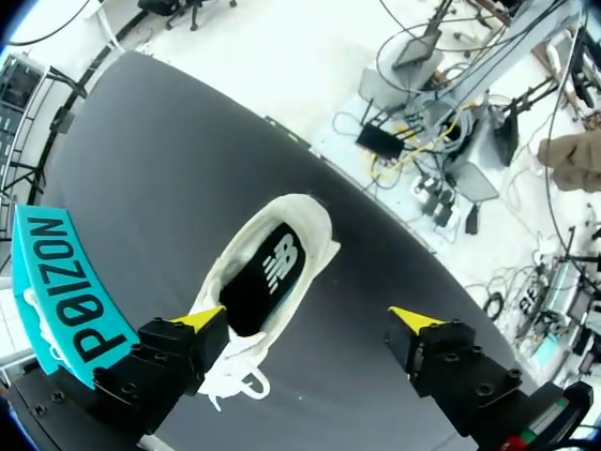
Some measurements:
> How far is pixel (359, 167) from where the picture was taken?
Somewhere near 36.1 inches.
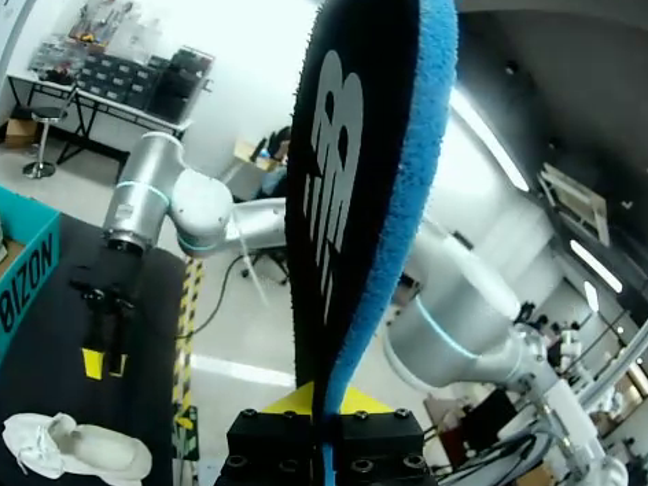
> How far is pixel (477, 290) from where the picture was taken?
Somewhere near 11.6 inches.
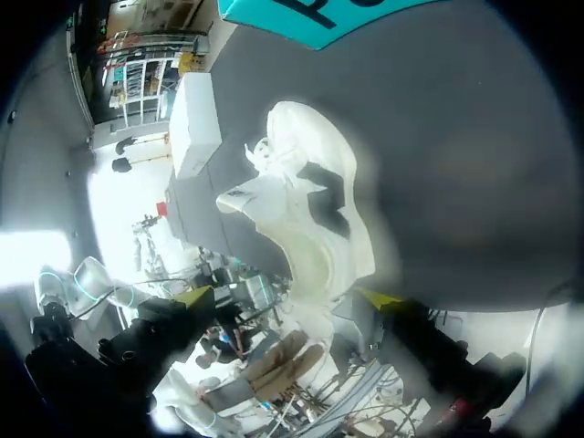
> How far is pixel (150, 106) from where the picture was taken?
Somewhere near 130.5 inches.
